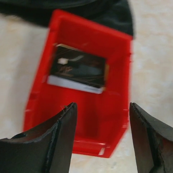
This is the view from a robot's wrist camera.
### What's the depth of the dark card at [77, 70] in this frame, in inches? Round it. Write numbers in words.
ten inches

### narrower than 1.7 inches, the dark card at [77, 70]?
no

### Quick one: depth of the red box at [88, 119], in inches? Round it. Write numbers in words.
ten inches

